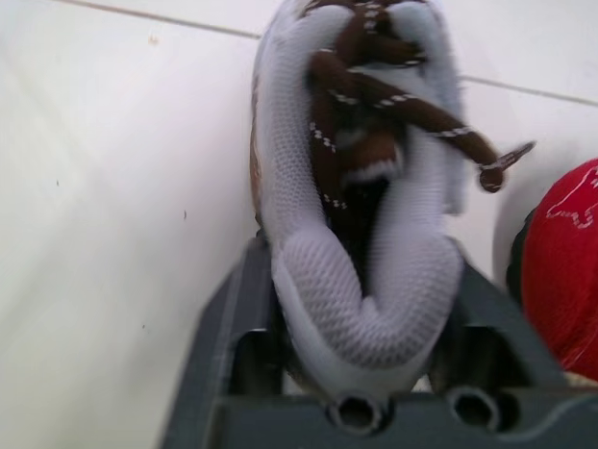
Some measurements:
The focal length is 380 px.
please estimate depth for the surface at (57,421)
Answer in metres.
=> Somewhere near 0.095 metres.
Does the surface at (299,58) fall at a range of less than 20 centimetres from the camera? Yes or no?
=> Yes.
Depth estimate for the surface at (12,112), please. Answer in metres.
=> It's 0.136 metres away.
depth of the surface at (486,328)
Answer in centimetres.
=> Looks like 6.0 centimetres.
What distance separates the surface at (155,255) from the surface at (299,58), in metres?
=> Just about 0.074 metres.
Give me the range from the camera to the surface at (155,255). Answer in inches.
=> Depth: 4.6 inches.
